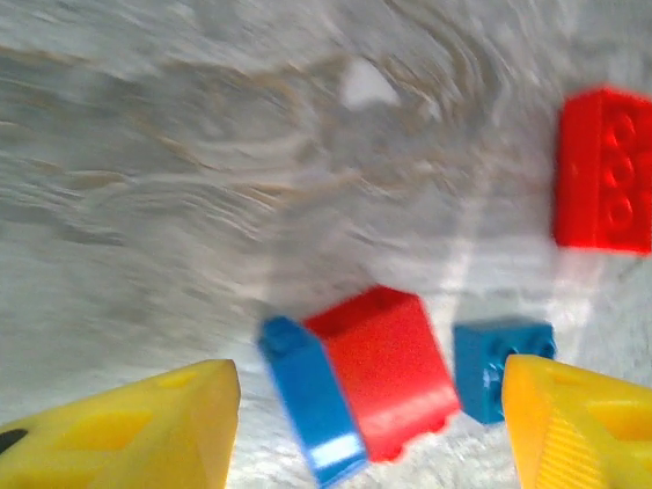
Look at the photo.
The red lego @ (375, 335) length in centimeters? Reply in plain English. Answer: Taking its longest dimension, the red lego @ (375, 335) measures about 5 centimeters.
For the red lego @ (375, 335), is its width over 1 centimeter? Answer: yep
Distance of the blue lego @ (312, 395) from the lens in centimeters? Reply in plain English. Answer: In this image, the depth of the blue lego @ (312, 395) is roughly 12 centimeters.
